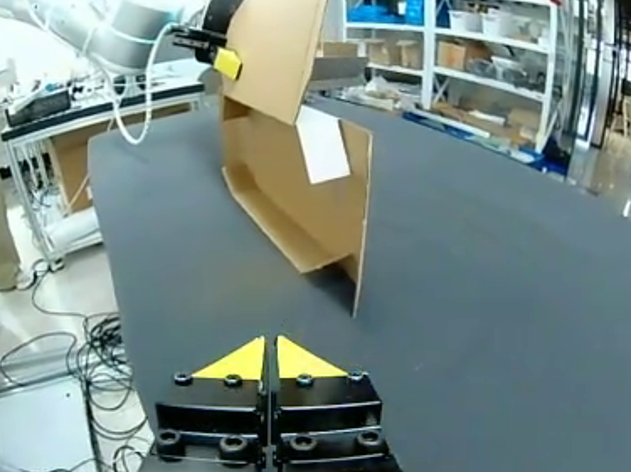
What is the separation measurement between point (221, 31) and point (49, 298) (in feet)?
4.805

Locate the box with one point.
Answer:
(295, 135)

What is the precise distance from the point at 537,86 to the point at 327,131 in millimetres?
2714

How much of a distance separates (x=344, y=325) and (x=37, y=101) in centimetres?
157.1

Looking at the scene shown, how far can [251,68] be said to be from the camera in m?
0.316

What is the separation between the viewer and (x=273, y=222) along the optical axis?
39.3cm

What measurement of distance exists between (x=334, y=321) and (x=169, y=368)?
129 millimetres

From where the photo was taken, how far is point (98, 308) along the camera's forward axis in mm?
1236

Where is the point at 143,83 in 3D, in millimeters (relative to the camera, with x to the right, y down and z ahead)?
(-742, -673, 1319)

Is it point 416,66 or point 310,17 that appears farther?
point 416,66

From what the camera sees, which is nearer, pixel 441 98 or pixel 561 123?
pixel 561 123

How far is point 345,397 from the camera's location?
8.3 cm

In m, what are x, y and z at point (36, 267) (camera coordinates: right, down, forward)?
(-1.409, 0.187, 1.391)

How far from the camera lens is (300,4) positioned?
240mm

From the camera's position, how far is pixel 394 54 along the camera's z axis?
10.182ft

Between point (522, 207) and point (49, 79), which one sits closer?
point (522, 207)

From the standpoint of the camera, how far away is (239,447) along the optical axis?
6.6 cm

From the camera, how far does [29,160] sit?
1.991m
